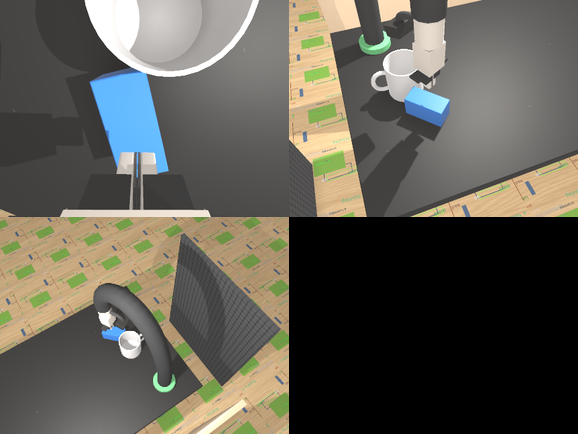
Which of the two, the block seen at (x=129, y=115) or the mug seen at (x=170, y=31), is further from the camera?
mug
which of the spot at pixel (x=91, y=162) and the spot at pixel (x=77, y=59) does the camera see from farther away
spot at pixel (x=91, y=162)
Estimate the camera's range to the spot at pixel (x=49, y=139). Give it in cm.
21.7
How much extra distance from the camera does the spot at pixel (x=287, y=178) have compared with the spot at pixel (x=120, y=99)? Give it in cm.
8.5
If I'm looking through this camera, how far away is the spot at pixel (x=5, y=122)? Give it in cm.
21.0
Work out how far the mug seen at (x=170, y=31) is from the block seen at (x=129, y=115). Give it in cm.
9.1
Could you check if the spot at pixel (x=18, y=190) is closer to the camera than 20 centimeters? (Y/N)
N.
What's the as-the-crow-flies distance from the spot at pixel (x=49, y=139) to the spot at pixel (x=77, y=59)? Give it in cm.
9.8
